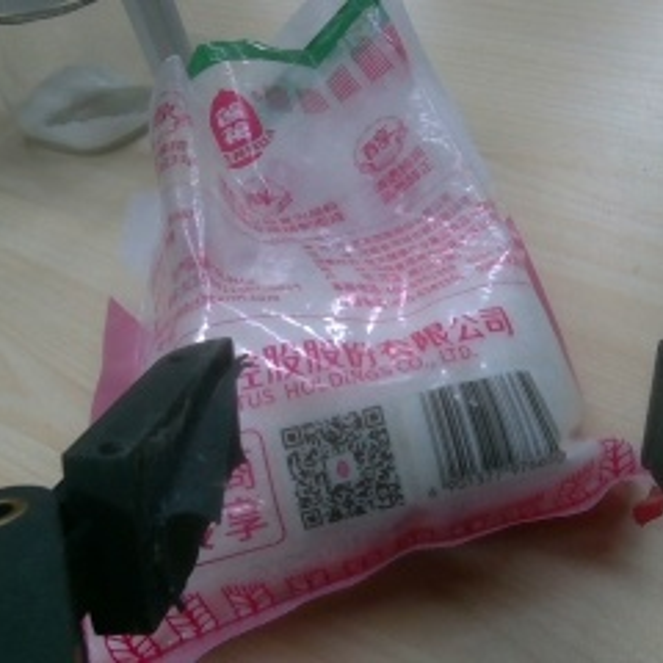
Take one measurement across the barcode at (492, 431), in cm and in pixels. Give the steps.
Real size ~ 2.0 cm
Opposite edges: (480, 380), (503, 472)
Size in the image = sqrt((503 - 480)**2 + (472 - 380)**2) = 95 px
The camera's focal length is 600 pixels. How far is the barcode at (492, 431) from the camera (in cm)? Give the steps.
Distance = focal length * real size / size in the image = 600 * 2.0 / 95 = 12.6 cm
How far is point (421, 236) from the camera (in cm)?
16.5
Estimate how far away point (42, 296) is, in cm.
23.5
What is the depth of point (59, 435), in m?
0.19
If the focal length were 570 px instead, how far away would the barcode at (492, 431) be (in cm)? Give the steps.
Distance = focal length * real size / size in the image = 570 * 2.0 / 95 = 12.0 cm
